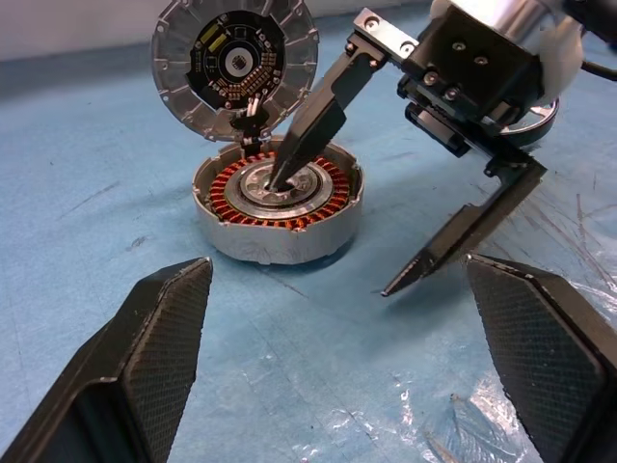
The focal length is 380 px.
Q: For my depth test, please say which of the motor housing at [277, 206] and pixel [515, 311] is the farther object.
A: motor housing at [277, 206]
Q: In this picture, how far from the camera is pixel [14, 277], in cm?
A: 19.8
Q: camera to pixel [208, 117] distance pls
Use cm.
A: 19.9
